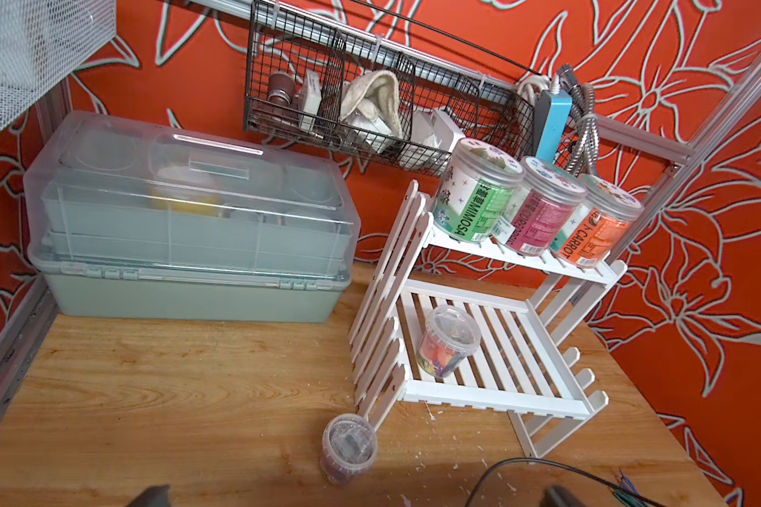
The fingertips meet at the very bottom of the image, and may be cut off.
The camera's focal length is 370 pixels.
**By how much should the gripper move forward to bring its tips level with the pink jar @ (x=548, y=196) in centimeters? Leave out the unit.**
35.8

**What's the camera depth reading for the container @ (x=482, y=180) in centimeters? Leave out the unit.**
39.6

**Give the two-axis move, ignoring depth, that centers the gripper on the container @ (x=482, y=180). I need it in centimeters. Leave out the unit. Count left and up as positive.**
[-14.1, +0.9]

